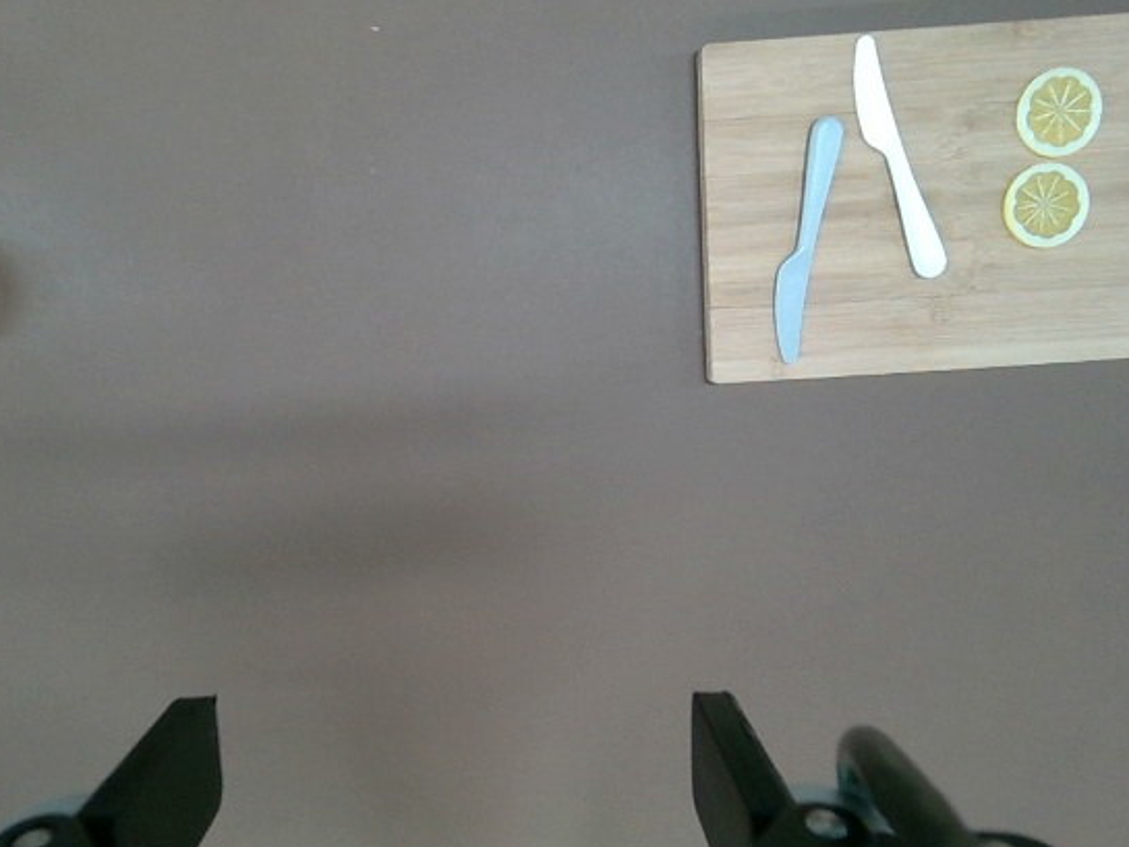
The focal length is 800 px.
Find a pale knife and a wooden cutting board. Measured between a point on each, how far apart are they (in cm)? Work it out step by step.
Pale knife: pixel (879, 127), depth ≈ 56.7 cm
Wooden cutting board: pixel (1086, 299), depth ≈ 58.4 cm
Difference in the image plane ≈ 20.1 cm
Depth difference = 58.4 - 56.7 = 1.7 cm
Straight-line distance = √(difference in the image plane² + depth difference²) = √(20.1² + 1.7²) = 20.2 cm
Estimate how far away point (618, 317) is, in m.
0.597
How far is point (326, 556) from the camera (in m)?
0.627
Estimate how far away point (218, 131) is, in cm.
58.2
